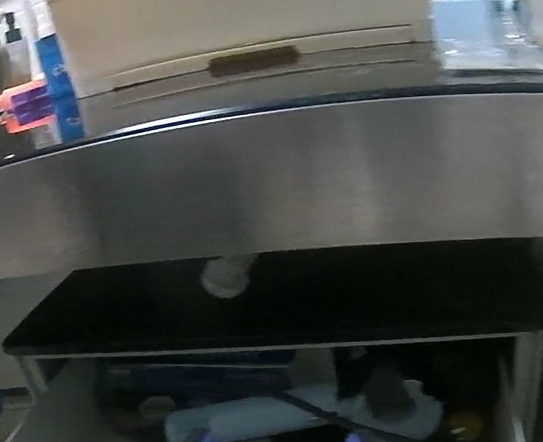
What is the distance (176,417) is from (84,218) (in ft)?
0.82

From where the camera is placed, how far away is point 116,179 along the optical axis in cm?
26.2

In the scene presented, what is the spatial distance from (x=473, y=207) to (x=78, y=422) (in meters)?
0.41

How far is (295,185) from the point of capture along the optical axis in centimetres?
24.8

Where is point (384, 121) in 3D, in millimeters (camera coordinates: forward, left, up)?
(229, -49, 45)

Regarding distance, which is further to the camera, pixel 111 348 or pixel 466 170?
pixel 111 348

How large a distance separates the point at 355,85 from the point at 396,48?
0.14 meters

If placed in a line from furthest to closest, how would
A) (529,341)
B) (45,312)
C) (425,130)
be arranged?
(45,312)
(529,341)
(425,130)

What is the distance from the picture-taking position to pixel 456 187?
0.23 metres

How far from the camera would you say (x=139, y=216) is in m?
0.27

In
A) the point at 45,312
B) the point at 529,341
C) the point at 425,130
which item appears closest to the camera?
the point at 425,130

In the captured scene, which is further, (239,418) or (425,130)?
(239,418)

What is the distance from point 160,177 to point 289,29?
0.21 m

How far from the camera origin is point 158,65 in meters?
0.44

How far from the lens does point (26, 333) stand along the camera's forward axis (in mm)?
448

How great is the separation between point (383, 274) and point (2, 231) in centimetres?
28.7

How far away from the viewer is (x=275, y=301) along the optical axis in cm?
40.8

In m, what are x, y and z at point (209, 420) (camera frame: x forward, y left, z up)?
(0.442, 0.056, -0.174)

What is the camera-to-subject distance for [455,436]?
1.306ft

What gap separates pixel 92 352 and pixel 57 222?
0.524ft

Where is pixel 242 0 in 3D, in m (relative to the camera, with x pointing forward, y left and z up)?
(0.403, 0.024, 0.178)

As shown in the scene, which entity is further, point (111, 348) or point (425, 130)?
point (111, 348)

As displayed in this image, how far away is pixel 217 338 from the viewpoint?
37.8cm
